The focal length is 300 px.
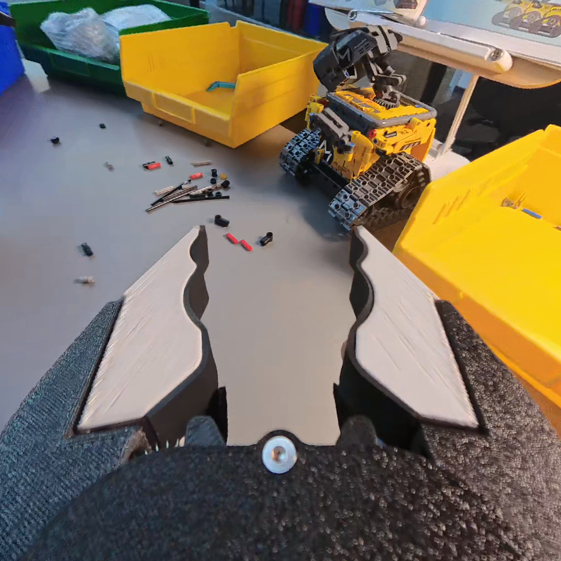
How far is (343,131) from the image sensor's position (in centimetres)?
27.9

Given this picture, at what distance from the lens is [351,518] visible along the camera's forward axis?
4.7 cm

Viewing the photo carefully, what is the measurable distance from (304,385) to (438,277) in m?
0.135

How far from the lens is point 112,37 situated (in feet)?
1.500

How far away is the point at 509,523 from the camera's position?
0.050 meters

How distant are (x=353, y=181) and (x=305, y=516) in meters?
0.315

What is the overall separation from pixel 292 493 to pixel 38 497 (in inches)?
1.63

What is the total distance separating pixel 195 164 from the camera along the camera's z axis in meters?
0.397

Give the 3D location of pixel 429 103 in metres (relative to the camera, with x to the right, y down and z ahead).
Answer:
(0.912, -1.091, 1.772)

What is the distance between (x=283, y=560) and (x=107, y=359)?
55 mm

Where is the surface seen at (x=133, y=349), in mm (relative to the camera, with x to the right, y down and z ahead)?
(-36, 16, 77)

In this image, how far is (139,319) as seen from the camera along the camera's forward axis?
0.085 m

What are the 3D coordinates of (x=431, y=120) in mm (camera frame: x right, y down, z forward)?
(160, -171, 309)

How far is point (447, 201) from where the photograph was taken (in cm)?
26.6

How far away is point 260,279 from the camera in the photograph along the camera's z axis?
0.285m

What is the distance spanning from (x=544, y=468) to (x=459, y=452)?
0.014m

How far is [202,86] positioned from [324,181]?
0.388m

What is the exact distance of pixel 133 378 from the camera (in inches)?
2.77
